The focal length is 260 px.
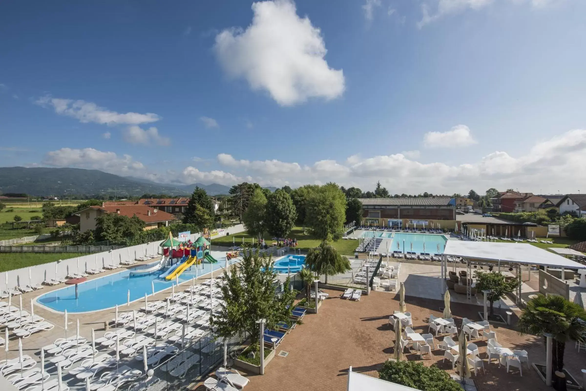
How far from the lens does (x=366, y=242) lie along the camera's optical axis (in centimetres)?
3466

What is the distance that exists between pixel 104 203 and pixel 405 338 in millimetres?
60259

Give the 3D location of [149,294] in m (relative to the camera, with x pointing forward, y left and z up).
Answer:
(18.31, 9.93, -6.86)

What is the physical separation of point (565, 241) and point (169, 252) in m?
48.3

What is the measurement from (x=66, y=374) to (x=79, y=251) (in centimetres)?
2356

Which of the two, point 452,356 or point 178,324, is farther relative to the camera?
point 178,324

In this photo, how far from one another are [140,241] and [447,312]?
29.9 meters

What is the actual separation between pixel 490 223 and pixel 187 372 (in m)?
47.0

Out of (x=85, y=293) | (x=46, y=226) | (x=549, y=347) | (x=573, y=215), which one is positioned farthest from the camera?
(x=46, y=226)

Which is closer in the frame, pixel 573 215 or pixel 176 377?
pixel 176 377

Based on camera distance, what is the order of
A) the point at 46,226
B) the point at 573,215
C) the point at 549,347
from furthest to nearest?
the point at 46,226, the point at 573,215, the point at 549,347

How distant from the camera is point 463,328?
30.3ft

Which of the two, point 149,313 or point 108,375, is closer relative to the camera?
point 108,375

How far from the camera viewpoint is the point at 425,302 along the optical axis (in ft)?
50.5

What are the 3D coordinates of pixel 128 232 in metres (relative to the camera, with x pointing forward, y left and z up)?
(31.69, 19.69, -4.41)

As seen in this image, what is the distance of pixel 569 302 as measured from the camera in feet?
26.9

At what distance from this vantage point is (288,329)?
12.1m

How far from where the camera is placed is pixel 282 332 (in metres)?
11.8

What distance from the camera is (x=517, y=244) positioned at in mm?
17922

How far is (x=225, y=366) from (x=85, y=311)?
11.8 m

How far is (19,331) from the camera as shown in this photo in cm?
1220

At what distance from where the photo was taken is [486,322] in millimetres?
11625

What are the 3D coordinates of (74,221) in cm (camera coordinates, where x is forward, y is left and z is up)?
(5325, 4397, -519)
